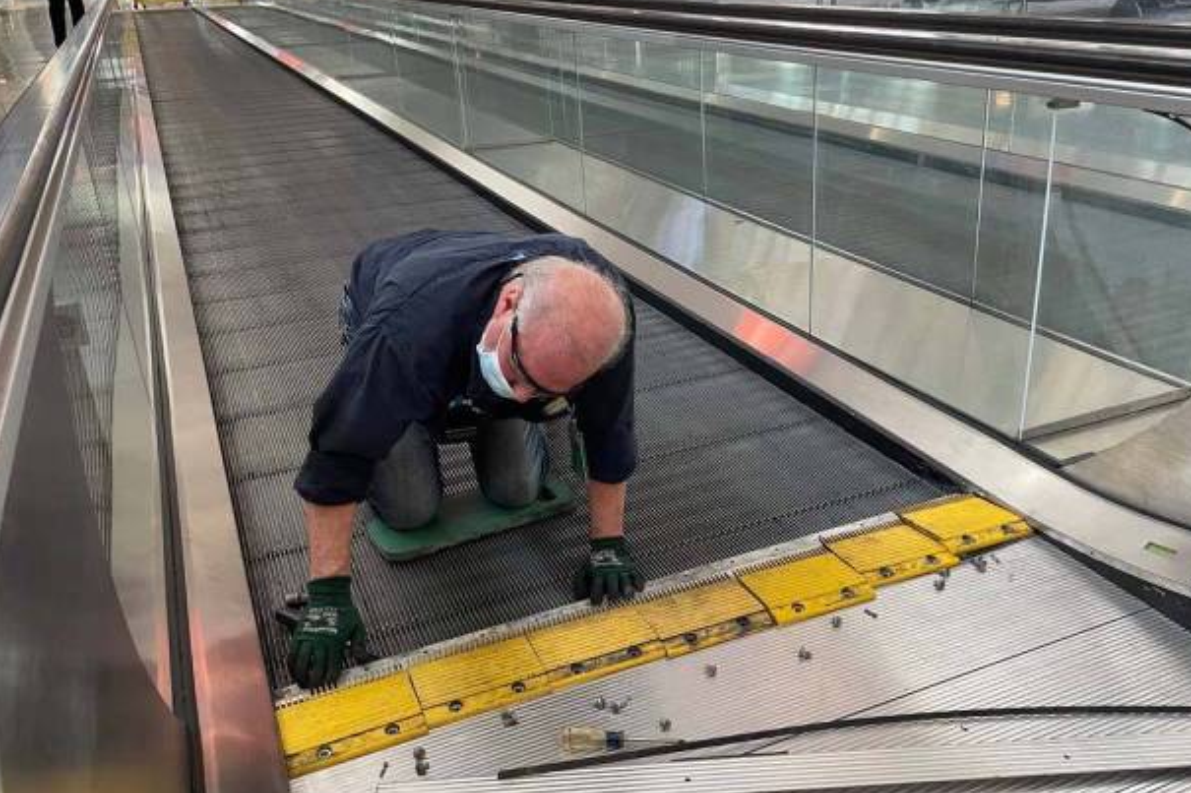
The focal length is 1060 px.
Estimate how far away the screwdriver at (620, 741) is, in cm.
216.4
